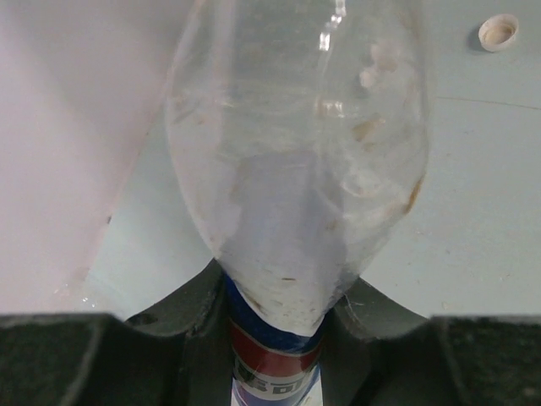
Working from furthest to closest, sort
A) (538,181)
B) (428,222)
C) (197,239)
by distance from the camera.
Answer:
1. (197,239)
2. (428,222)
3. (538,181)

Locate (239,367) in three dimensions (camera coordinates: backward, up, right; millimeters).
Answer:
(-98, -44, -8)

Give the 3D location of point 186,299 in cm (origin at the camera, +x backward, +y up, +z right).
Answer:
(-8.6, -2.3, -2.0)

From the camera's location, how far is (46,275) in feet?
2.11

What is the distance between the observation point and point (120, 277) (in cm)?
59.6

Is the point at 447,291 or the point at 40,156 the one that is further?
the point at 40,156

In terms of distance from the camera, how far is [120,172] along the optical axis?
2.197 ft

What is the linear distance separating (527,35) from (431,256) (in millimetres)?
208

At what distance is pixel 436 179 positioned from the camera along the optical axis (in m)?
0.32

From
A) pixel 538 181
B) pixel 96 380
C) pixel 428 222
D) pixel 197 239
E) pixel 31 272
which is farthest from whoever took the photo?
pixel 31 272

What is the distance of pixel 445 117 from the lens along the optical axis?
327 mm

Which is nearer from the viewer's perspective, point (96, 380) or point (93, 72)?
point (96, 380)

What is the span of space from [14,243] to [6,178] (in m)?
0.11

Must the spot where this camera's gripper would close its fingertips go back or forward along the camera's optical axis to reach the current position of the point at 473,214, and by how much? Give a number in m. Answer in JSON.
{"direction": "forward", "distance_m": 0.143}

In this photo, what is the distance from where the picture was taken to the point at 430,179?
32.2 centimetres

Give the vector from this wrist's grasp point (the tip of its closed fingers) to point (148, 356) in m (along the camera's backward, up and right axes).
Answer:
(0.103, -0.001, -0.020)

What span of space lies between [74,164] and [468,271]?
0.60 meters

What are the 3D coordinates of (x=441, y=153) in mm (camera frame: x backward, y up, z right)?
(-322, 45, 155)

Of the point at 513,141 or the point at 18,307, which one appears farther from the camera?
the point at 18,307

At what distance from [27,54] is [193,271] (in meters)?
0.39

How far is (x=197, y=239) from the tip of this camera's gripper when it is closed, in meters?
0.37

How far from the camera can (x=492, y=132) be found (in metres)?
0.30

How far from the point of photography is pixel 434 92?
0.34 metres

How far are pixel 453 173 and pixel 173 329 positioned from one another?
307 millimetres

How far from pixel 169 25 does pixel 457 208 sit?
0.57m

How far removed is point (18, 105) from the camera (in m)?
0.54

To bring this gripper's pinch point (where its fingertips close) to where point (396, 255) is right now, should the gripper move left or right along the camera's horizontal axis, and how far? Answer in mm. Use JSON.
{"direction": "right", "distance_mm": 110}
